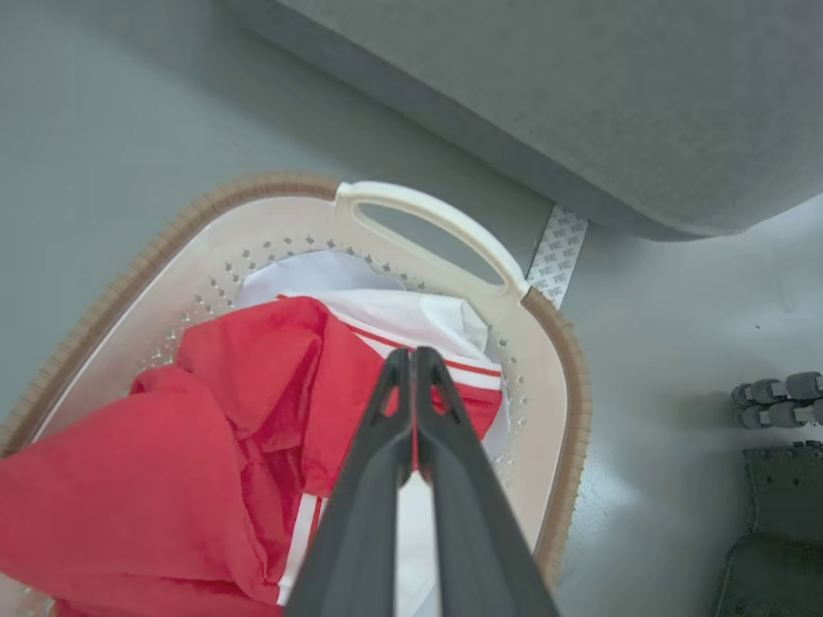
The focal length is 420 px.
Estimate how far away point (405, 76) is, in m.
0.303
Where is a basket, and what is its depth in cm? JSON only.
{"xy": [421, 200], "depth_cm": 20.3}
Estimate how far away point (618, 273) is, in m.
0.424
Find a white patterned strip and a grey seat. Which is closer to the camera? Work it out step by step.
White patterned strip: at (557, 256), depth ≈ 40.9 cm
Grey seat: at (627, 103), depth ≈ 24.0 cm
Comparison: 24.0 < 40.9
Closer to the camera: grey seat
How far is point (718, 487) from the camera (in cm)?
38.7
